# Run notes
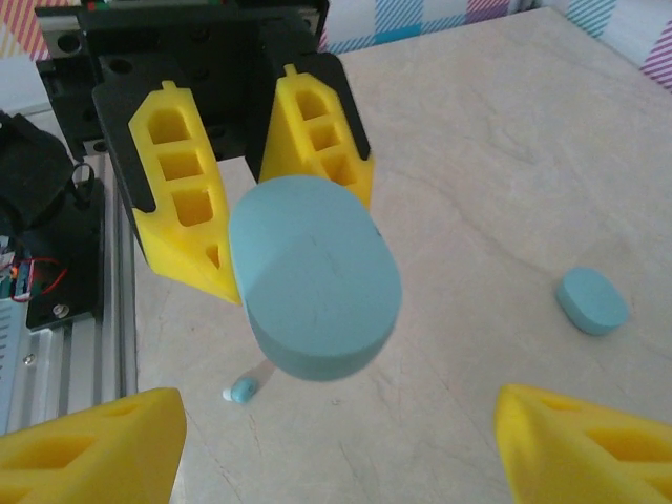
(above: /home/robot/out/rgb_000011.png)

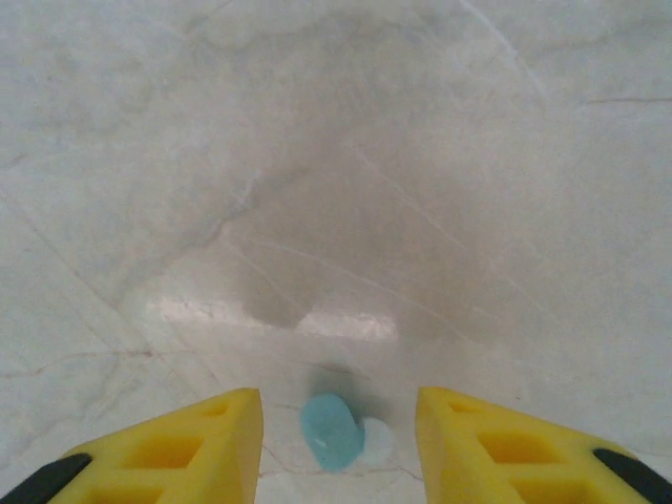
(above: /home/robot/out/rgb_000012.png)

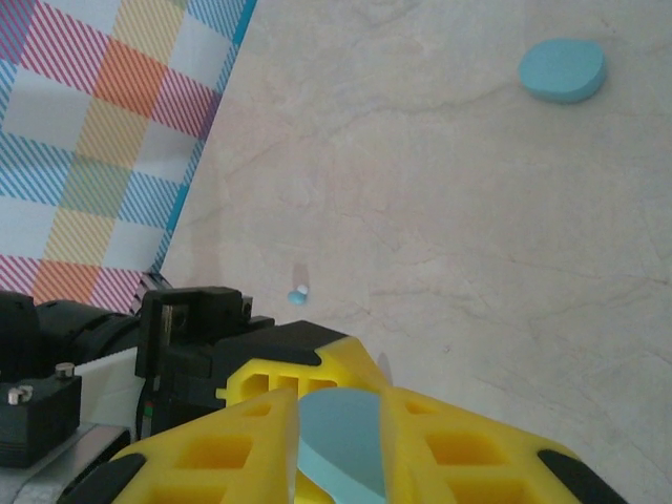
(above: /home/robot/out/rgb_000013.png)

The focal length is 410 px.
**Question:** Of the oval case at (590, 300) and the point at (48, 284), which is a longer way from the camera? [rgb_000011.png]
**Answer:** point at (48, 284)

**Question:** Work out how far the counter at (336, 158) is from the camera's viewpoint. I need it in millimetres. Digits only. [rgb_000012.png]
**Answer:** 90

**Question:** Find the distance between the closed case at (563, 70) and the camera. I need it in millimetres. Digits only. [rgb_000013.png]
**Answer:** 304

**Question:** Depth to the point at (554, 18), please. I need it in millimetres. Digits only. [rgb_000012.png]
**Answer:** 77

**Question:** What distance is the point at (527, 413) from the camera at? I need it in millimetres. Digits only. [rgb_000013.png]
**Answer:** 306

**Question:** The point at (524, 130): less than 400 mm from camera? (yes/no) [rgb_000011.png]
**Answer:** No.

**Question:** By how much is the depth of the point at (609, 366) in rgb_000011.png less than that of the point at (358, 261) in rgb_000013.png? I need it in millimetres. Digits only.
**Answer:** 92

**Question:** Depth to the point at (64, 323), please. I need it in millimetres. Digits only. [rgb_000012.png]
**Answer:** 113

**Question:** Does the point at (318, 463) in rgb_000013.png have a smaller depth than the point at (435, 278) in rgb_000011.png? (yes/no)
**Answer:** Yes.

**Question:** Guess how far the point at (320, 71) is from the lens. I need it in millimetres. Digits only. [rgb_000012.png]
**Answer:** 83

